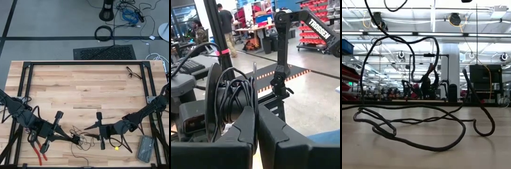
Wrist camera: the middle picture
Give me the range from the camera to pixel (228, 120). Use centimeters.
Estimated at 13.5 centimeters.
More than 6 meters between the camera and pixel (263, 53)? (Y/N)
N.
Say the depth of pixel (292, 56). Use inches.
About 144.6 inches.
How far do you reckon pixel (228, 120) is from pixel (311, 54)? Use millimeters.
approx 3805 millimeters
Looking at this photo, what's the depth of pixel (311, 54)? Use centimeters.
Approximately 362.9 centimeters.
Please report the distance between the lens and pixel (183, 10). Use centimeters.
Around 424.9 centimeters.
